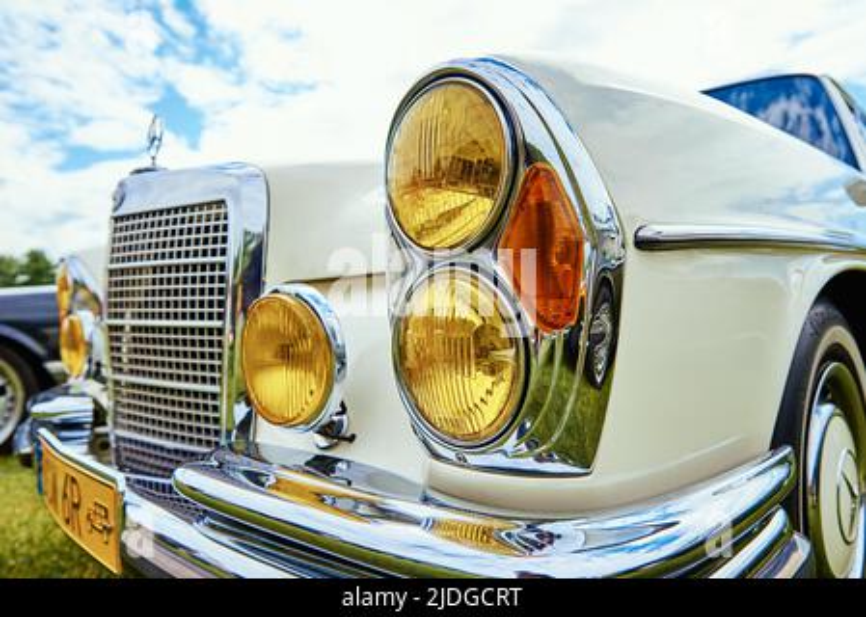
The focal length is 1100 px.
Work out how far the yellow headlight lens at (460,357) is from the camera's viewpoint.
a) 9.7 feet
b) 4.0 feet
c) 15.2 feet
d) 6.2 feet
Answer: b) 4.0 feet
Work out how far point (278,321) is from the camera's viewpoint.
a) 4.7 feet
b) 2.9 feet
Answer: a) 4.7 feet
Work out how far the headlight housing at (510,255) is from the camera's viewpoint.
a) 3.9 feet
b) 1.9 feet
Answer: a) 3.9 feet
